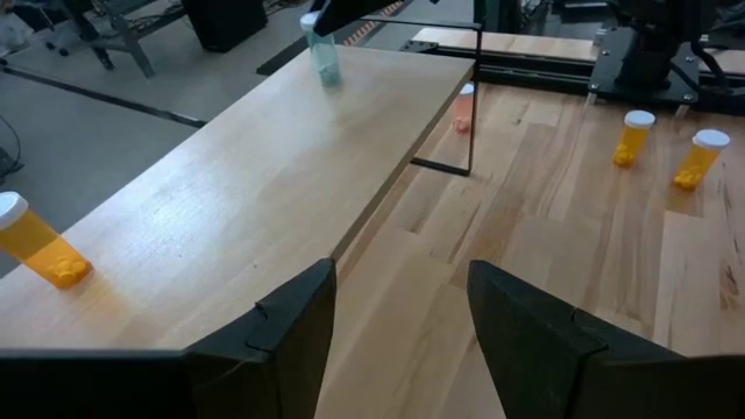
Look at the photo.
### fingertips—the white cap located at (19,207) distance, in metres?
0.246 meters

